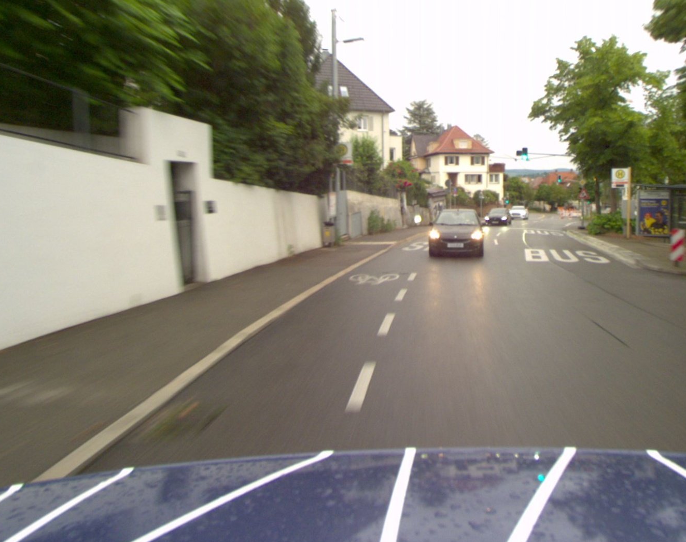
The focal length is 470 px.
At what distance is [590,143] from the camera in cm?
2415

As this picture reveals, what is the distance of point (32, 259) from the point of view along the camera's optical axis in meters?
5.84

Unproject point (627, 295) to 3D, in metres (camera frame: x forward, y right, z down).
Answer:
(8.05, 5.20, 0.47)

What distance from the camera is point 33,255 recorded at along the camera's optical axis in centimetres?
584

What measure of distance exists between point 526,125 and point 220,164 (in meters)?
21.4

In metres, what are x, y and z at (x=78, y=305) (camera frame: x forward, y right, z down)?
(6.49, -3.19, 0.38)

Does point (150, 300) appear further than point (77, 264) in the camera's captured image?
Yes

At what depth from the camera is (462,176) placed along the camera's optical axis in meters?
68.7

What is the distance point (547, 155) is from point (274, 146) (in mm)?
29864

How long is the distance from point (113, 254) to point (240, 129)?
18.5 feet

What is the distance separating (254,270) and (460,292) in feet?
16.6

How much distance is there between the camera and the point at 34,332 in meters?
5.84

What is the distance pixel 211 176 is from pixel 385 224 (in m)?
15.1

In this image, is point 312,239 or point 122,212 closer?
point 122,212

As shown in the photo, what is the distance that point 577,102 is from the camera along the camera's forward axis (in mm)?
23880

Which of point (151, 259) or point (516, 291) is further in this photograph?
point (516, 291)

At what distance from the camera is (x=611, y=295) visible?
8.15m

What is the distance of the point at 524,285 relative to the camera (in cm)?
944

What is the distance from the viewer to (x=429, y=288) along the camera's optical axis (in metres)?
9.52

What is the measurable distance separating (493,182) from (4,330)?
7036 cm

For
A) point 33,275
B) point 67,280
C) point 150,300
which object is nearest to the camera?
point 33,275

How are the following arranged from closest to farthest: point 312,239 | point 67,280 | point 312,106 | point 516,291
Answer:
point 67,280 → point 516,291 → point 312,106 → point 312,239

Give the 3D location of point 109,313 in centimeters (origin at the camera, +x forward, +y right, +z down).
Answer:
(698, -305, 51)
